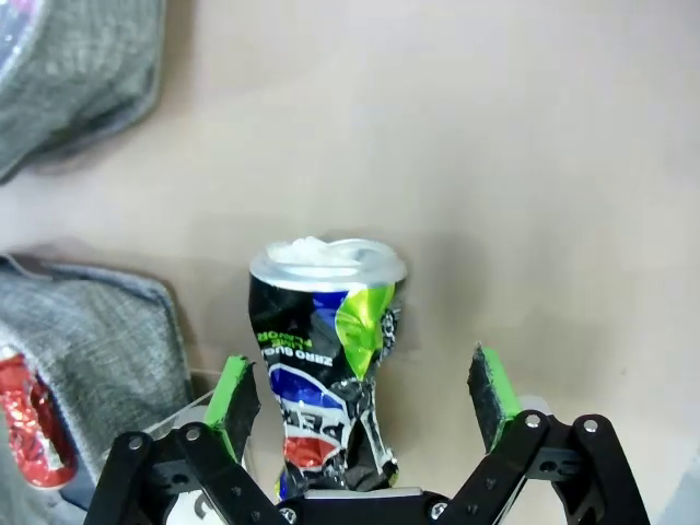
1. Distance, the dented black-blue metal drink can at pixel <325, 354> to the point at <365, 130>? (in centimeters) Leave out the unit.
9.1
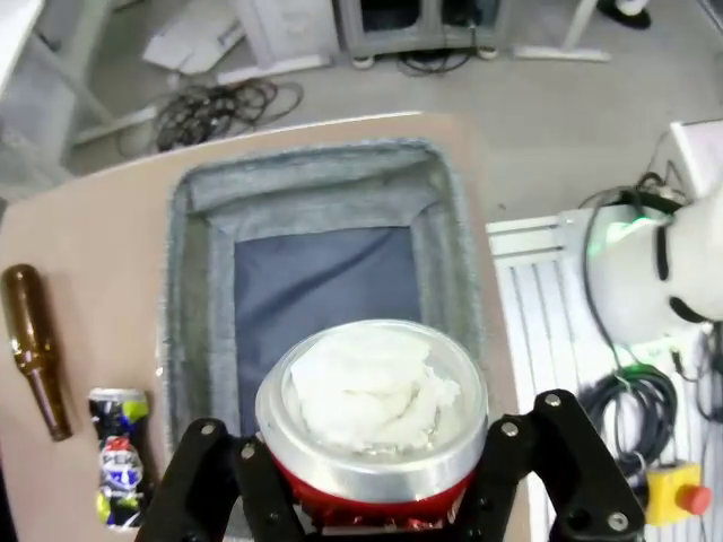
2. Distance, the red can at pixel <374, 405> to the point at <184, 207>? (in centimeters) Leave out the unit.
26.7
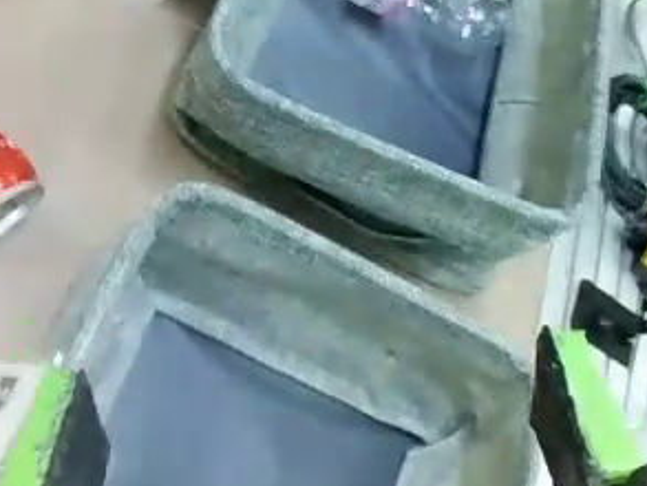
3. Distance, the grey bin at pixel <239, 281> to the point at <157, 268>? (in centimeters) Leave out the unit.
4.1
